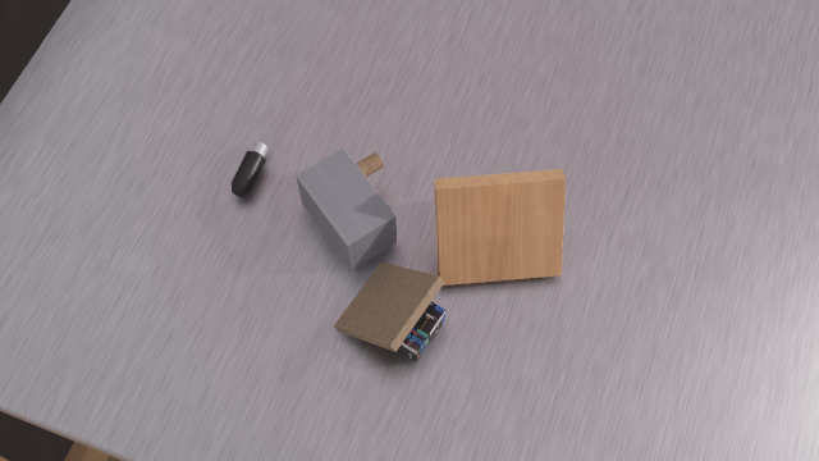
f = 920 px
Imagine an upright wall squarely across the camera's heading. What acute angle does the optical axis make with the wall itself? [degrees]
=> 25°
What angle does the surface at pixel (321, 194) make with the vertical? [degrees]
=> 90°
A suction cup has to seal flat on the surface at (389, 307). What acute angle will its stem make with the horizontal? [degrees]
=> 52°
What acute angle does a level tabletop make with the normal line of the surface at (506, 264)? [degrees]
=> 33°
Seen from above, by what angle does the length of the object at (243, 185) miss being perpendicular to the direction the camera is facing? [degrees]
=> 70°
